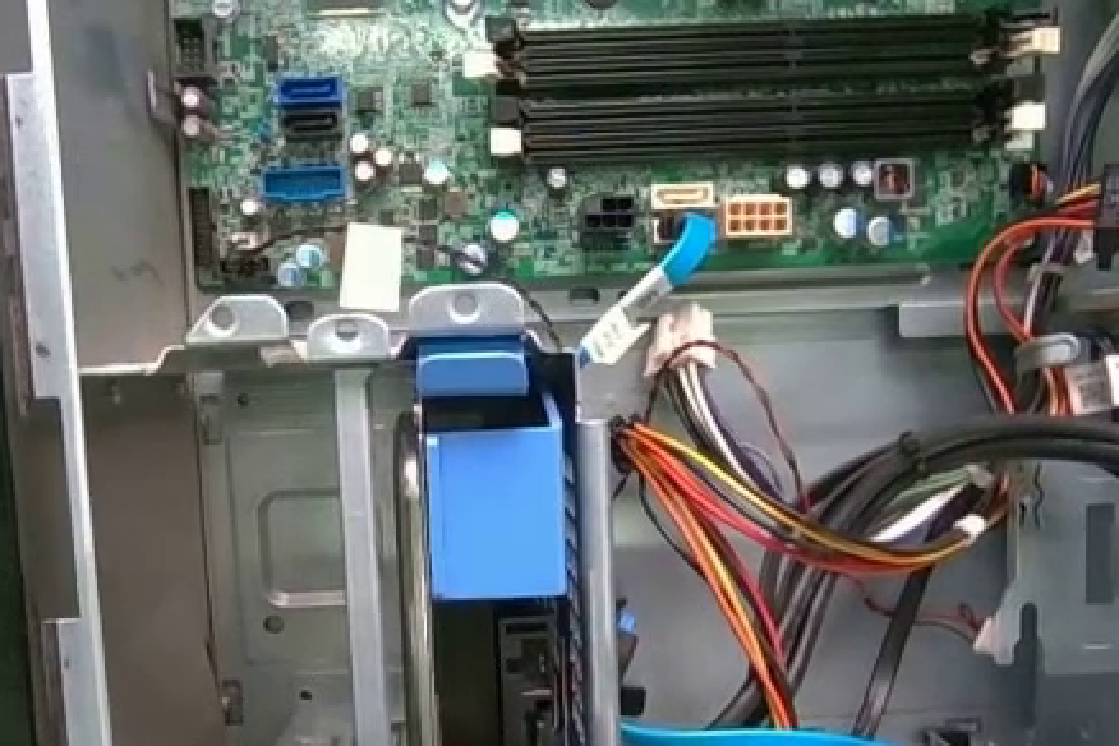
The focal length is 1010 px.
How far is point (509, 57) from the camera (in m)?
0.279
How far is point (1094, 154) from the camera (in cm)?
30.4
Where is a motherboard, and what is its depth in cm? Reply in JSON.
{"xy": [509, 54], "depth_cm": 27.9}
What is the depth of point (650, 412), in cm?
30.6
